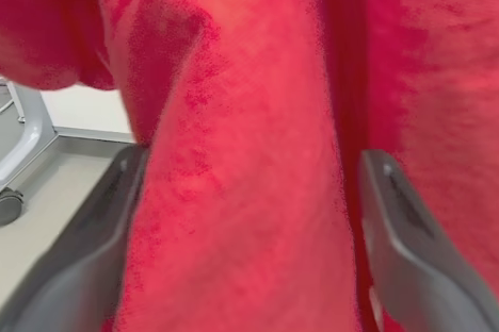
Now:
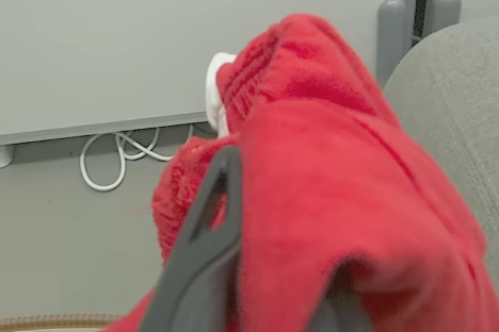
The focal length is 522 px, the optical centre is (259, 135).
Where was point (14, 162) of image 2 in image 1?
hidden
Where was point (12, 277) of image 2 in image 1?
hidden
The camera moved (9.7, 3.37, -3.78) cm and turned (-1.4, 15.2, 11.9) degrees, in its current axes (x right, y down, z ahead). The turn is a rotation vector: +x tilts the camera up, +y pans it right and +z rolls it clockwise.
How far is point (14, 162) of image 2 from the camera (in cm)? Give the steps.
In image 1: hidden, so can't triangulate
Depth: about 93.7 cm
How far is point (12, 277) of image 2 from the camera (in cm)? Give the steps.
In image 1: hidden, so can't triangulate
Depth: about 73.3 cm
